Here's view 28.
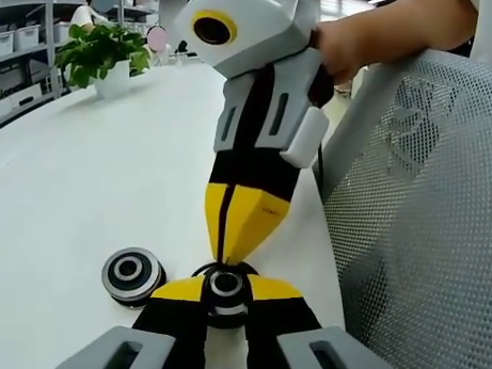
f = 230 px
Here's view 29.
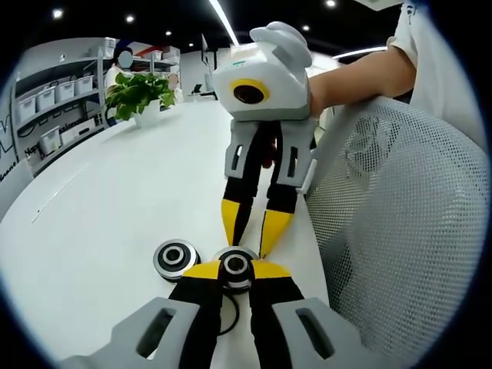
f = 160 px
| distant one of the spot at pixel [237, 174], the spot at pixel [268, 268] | the spot at pixel [237, 174] |
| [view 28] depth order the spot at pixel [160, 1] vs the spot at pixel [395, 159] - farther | the spot at pixel [160, 1] |
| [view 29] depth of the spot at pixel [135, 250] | 14.1cm |
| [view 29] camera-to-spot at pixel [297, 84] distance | 9.5cm |
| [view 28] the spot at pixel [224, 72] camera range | 14.9cm |
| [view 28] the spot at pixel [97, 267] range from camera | 14.0cm |
